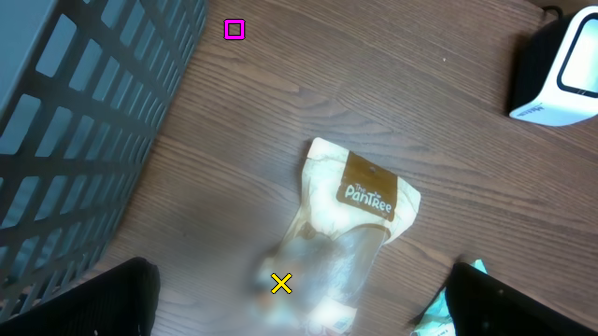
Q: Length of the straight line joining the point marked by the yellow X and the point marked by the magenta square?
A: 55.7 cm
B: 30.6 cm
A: B
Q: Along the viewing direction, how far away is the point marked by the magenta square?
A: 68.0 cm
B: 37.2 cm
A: B
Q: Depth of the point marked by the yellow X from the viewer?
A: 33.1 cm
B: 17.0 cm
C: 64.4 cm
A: A
